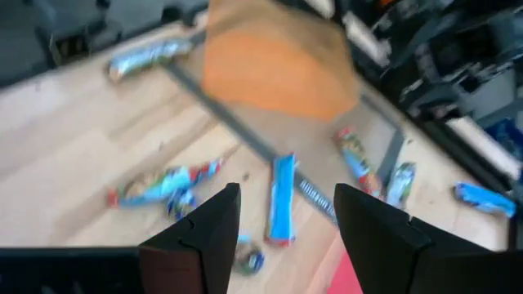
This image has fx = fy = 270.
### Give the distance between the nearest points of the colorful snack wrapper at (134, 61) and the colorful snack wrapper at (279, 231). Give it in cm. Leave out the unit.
21.1

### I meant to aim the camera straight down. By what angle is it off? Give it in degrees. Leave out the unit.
35

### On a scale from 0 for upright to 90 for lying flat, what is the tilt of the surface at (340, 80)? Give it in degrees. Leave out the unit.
3

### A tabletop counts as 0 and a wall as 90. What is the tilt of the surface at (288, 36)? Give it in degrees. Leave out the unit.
83

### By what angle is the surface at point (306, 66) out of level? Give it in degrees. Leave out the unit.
3

